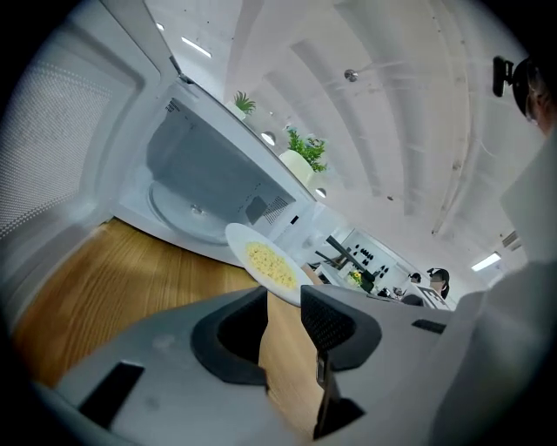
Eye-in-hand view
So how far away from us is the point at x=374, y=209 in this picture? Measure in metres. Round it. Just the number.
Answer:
4.89
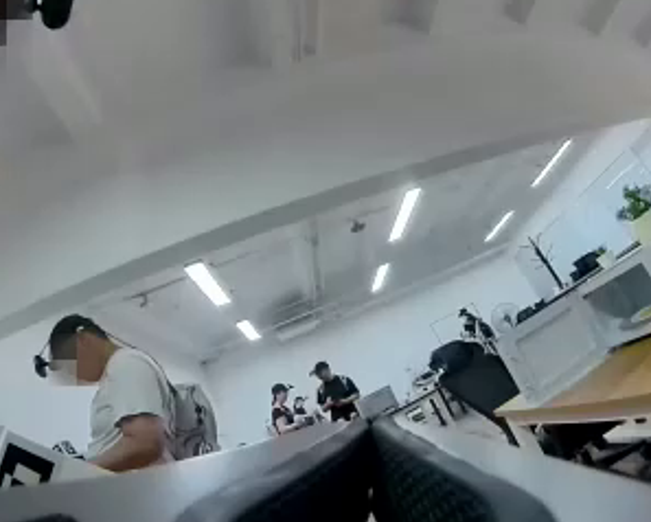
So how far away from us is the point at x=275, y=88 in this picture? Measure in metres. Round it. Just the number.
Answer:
2.24
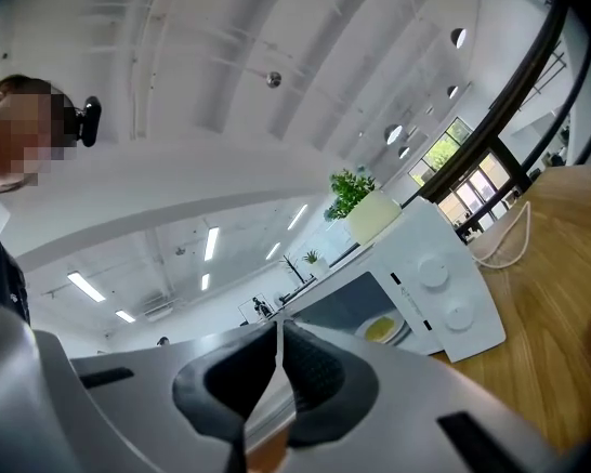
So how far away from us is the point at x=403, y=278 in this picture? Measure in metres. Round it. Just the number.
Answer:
0.20
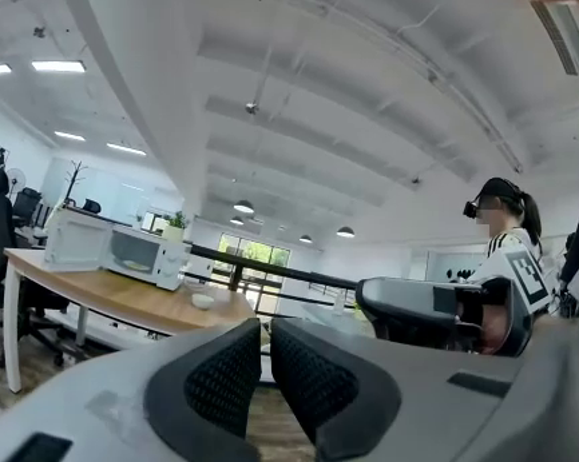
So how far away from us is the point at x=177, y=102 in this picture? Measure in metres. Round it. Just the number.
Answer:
2.24
